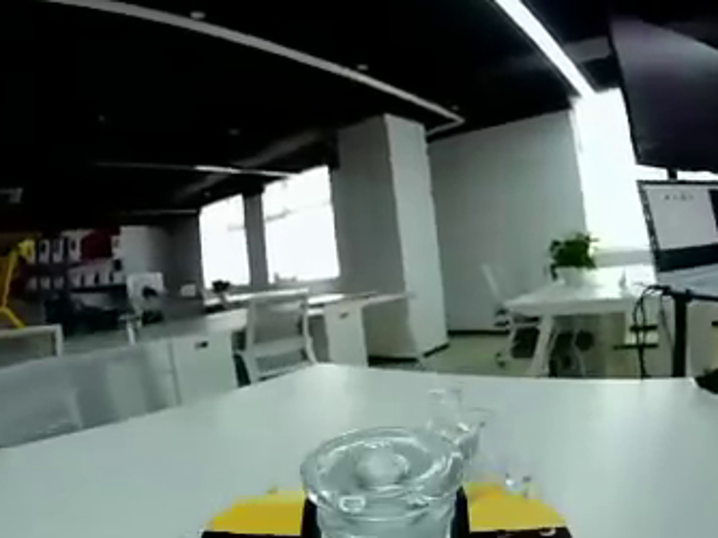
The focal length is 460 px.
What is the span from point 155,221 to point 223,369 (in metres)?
3.820

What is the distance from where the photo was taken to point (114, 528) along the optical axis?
444 millimetres

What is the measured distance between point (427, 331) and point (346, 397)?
377.2 centimetres

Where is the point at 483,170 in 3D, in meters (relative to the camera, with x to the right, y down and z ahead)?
(1.496, -1.195, 5.269)

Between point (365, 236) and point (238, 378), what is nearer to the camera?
point (238, 378)

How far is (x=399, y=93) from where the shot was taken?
412.0 cm

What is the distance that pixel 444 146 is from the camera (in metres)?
5.568

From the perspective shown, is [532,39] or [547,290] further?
[532,39]

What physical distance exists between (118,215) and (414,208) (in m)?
3.822

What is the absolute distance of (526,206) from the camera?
494.8 centimetres

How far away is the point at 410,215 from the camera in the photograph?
15.361 feet

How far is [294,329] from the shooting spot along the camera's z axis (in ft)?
9.657

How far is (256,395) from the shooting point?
108.9 cm

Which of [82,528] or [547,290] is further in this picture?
[547,290]

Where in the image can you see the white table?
(5,517)

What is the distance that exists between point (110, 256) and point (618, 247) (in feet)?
19.329

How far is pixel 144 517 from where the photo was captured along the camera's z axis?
479mm

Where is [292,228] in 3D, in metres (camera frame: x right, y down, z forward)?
(-0.845, -0.515, 5.724)
